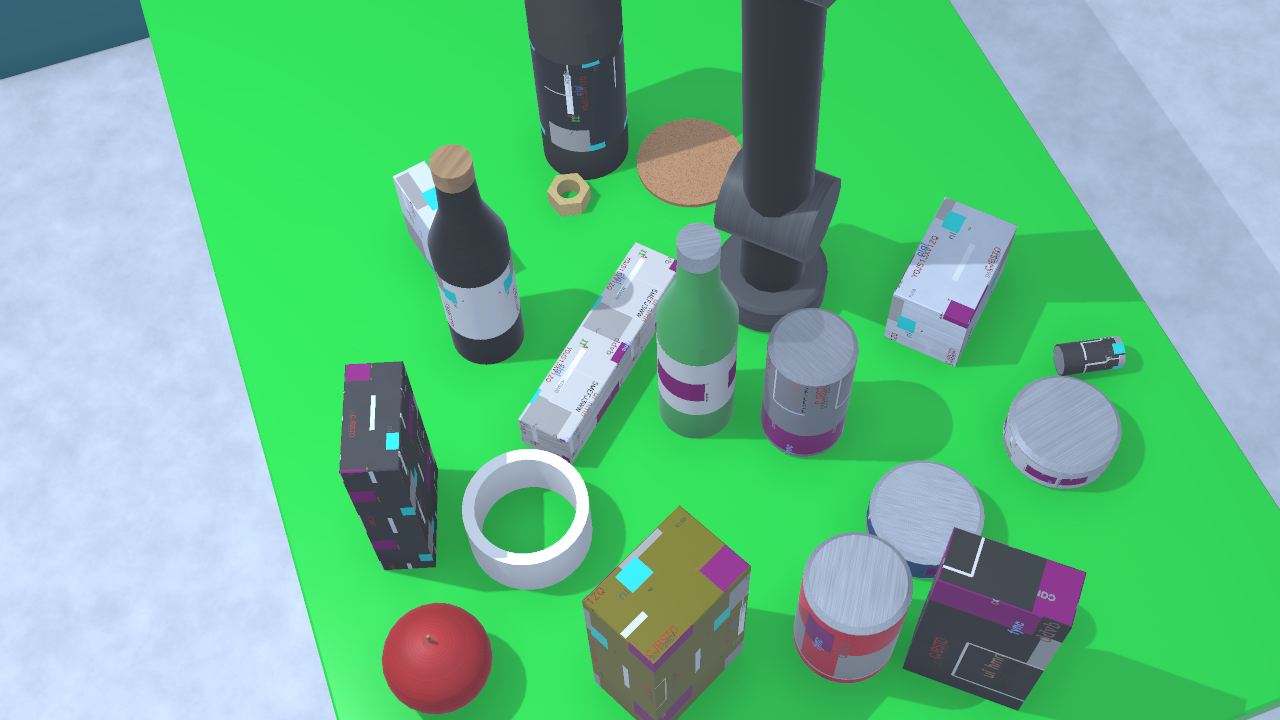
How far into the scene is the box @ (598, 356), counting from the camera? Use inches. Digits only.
46

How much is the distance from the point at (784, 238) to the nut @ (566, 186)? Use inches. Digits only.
10

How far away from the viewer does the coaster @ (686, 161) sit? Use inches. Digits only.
52

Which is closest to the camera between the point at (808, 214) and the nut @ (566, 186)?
point at (808, 214)

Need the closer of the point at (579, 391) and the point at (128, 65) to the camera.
point at (579, 391)

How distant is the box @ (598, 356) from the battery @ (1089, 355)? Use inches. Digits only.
15

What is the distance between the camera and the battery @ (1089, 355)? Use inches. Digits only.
46

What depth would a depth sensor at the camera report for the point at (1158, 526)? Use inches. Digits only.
45

